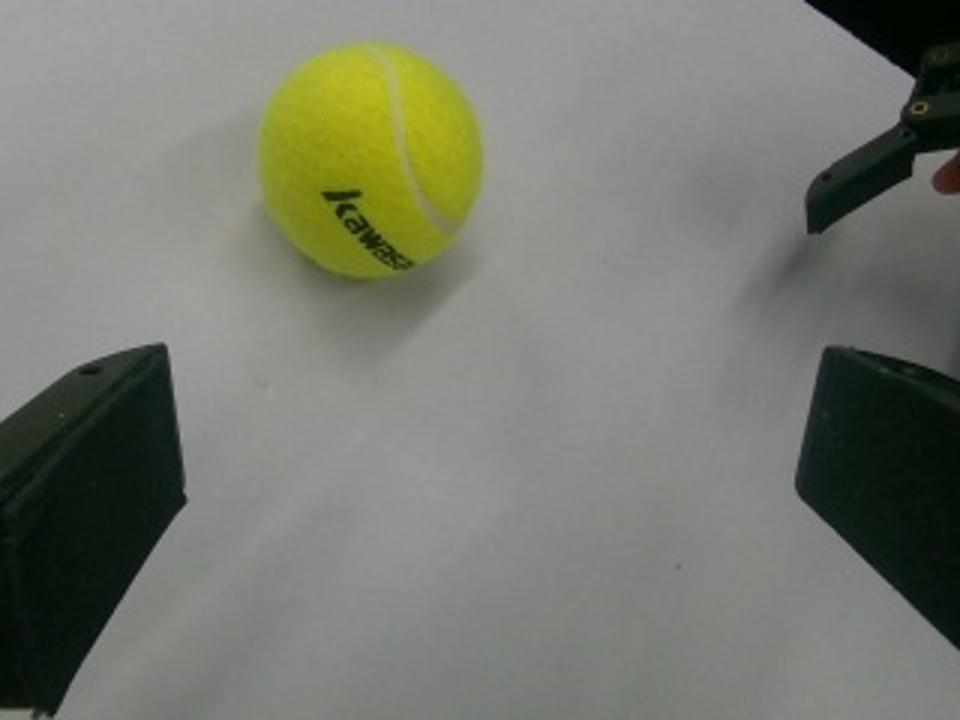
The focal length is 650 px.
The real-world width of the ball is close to 0.06 m.
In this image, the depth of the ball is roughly 0.16 m.
